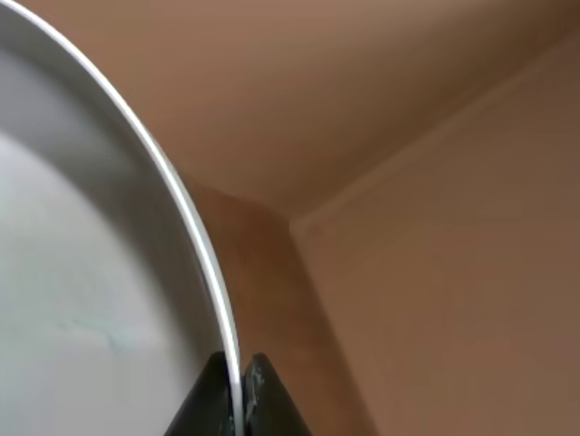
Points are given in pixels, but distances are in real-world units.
straight-line distance pixel (x=444, y=313) to pixel (x=284, y=94)	404 mm
3D dist pixel (x=15, y=258) to pixel (x=259, y=117)	544 mm
estimated depth of pixel (x=69, y=406)	123 mm
estimated depth of pixel (x=15, y=258)	124 mm
dist pixel (x=69, y=406) to pixel (x=338, y=196)	761 mm
pixel (x=338, y=196) depth from viewpoint	866 mm
measured depth of pixel (x=259, y=117)	646 mm
